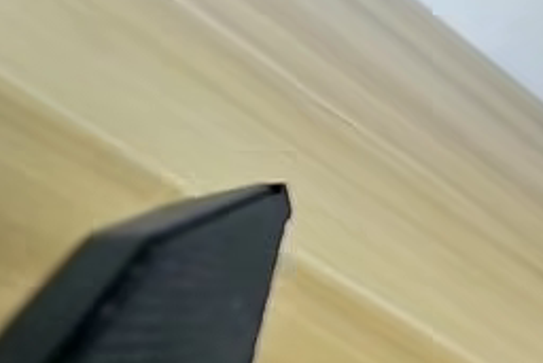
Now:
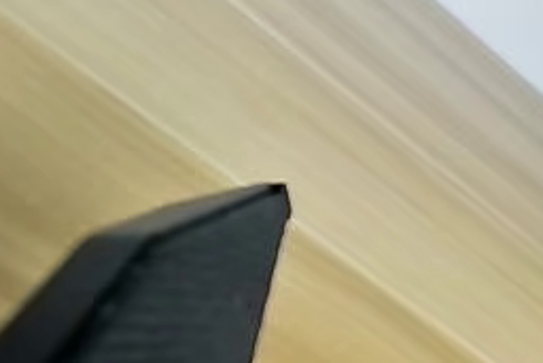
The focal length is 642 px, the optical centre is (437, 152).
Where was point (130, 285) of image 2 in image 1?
on the gripper
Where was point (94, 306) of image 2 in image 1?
on the gripper
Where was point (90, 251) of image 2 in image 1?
on the gripper
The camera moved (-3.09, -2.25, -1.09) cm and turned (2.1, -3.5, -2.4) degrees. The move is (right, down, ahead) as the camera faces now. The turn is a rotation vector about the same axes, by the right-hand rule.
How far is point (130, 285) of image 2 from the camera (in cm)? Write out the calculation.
In image 1: it moves with the camera, so can't triangulate
Estimated depth ≈ 6.6 cm
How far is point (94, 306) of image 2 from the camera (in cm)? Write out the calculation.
In image 1: it moves with the camera, so can't triangulate
Estimated depth ≈ 6.4 cm
